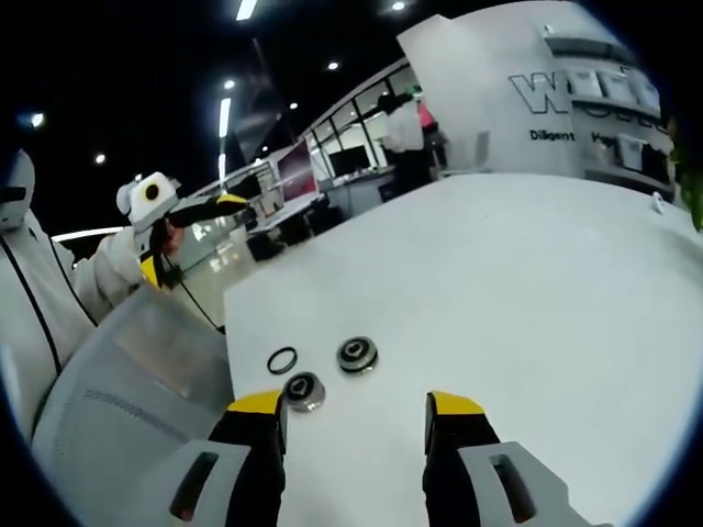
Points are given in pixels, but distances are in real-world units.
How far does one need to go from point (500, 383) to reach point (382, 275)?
0.859 ft

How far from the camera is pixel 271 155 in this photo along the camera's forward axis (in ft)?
16.343

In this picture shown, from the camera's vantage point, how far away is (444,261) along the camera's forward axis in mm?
354

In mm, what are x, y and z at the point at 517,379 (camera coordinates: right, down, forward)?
(140, 84, 148)

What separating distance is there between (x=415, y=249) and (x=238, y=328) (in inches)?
14.50

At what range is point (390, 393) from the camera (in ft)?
0.625

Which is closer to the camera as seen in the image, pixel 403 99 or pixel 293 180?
pixel 293 180

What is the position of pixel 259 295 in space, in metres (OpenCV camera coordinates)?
(-0.214, 0.035, 0.496)

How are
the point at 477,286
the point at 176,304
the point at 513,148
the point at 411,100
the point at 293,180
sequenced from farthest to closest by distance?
1. the point at 411,100
2. the point at 513,148
3. the point at 293,180
4. the point at 176,304
5. the point at 477,286

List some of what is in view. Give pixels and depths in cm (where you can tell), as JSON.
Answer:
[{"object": "bare wheel", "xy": [302, 389], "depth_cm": 20.1}, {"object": "ring", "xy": [282, 360]}, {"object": "dark wheel", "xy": [357, 354], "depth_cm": 22.0}]

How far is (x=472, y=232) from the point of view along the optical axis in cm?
41.1

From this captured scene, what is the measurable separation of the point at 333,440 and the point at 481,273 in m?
0.278

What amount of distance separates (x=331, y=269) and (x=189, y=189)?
5940mm

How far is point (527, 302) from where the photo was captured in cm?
21.3

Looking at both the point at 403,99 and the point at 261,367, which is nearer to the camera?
the point at 261,367

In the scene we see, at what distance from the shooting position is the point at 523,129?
1343 mm

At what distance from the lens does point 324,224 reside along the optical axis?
9.926 ft

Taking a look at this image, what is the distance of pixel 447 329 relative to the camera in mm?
232
